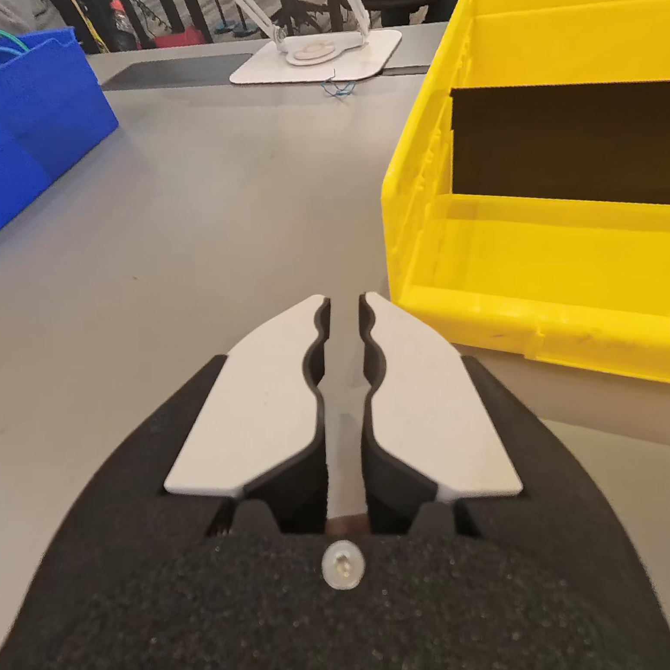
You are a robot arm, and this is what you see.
Query: Compared to the yellow bin seen at <584, 268>, how much farther from the lens is the table seen at <184, 214> in centimeters? A rough figure will do.
Result: 12
Query: Give an estimate of the distance between the yellow bin seen at <584, 268> and the table seen at <184, 214>. [centimeters] A rough figure will do.
Result: 33
Query: How far into the scene is the surface at <279, 466>, counting from the camera in centimeters? A rough figure will do.
Result: 7
Query: So how much further back is the stand seen at <319, 56> than the black divider panel seen at <606, 142>, then in centimeters? A rough figure will do.
Result: 27
